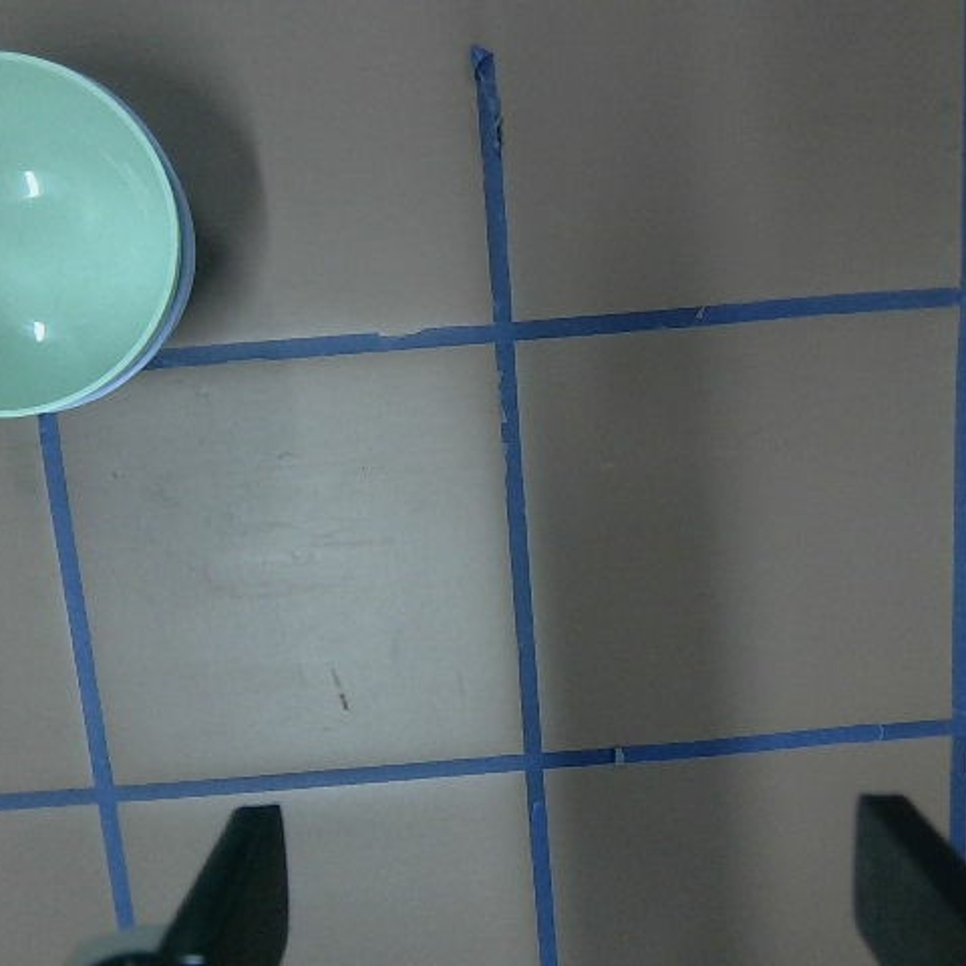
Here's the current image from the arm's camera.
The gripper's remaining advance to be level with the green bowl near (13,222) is 31 centimeters.
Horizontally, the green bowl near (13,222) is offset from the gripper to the left.
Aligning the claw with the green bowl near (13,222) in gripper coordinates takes 24 centimeters to the left and 15 centimeters up.
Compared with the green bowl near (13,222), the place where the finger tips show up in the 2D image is lower.
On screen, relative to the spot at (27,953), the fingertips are higher.
